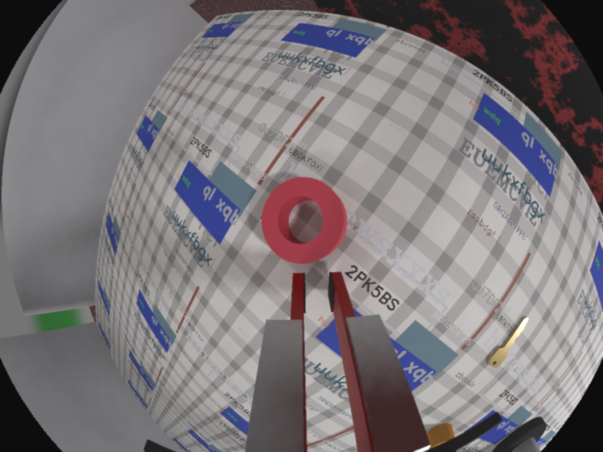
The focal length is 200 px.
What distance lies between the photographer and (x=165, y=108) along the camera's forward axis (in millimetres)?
239

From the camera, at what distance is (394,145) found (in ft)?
0.435

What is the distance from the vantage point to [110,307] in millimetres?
312

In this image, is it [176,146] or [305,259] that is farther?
[176,146]

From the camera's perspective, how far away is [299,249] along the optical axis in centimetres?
13.5

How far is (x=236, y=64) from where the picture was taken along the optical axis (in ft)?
0.626

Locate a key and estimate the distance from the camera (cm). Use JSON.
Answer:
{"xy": [495, 351], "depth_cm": 9.2}

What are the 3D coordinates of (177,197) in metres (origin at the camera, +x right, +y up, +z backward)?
(-0.146, 0.033, -0.208)

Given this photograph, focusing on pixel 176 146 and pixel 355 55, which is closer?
pixel 355 55

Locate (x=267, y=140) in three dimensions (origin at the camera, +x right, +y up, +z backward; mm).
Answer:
(-30, 76, -168)

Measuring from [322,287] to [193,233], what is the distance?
0.143 metres

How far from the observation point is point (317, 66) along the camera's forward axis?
155 mm

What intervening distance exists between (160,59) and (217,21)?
0.170 m

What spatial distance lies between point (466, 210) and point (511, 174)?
0.059 metres

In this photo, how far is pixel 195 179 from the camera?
0.648 feet

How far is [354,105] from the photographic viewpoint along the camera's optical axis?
0.143 metres

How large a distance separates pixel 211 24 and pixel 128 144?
292mm

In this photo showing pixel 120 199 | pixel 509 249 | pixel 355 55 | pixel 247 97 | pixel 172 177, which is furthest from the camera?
pixel 120 199
